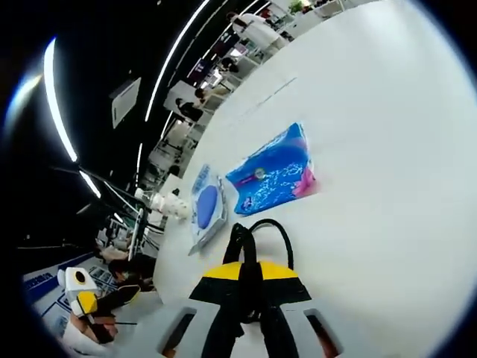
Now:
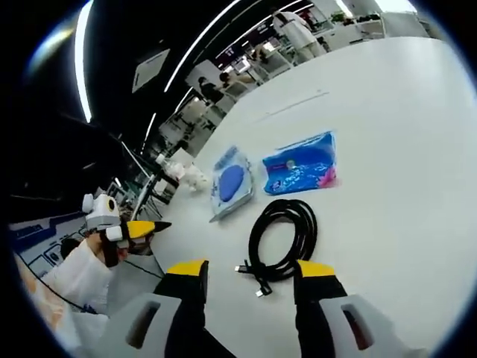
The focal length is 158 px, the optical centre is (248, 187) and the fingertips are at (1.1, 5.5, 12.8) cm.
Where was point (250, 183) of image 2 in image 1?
[221, 205]
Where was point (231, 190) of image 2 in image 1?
[207, 215]
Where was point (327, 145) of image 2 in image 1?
[296, 138]
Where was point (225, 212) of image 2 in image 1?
[202, 242]
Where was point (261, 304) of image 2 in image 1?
[245, 344]
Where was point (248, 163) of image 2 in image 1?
[220, 181]
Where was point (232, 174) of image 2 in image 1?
[207, 196]
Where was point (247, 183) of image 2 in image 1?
[219, 205]
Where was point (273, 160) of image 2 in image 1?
[239, 173]
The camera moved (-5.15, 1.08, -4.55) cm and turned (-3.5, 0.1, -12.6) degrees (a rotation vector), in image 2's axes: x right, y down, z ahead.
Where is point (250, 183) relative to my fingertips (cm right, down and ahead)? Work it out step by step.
Match in image 1: (221, 205)
Lens distortion: small
Without the rotation = (221, 205) rotated by (3.5, -0.1, 12.6) degrees = (219, 189)
Parallax in x = 219 - 250 = -31 px
Pixels from centre = 219 - 248 = -29 px
Depth = (focal length * move right - pixels from centre * move ahead) / parallax = (158 * (-5.15) - (-29) * (-4.55)) / (-31) = (-813.7 - 131.95) / (-31) = -945.65 / (-31) = 30.5 cm
Right of the camera ~ 0.3 cm
Down from the camera ~ -0.6 cm
Offset = (right, down, depth) - fingertips = (0.3, -0.6, 30.5) - (1.1, 5.5, 12.8) = (-0.8, -6.1, 17.7) cm
Between the fingers? no
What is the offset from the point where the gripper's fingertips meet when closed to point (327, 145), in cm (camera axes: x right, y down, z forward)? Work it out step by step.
Match in image 1: (296, 138)
Lens distortion: too large to triangulate
Estimated depth ~ 19.9 cm
Right of the camera ~ 11.3 cm
Down from the camera ~ -6.0 cm
Offset = (right, down, depth) - fingertips = (11.3, -6.0, 19.9) - (1.1, 5.5, 12.8) = (10.2, -11.5, 7.1) cm
Between the fingers? no
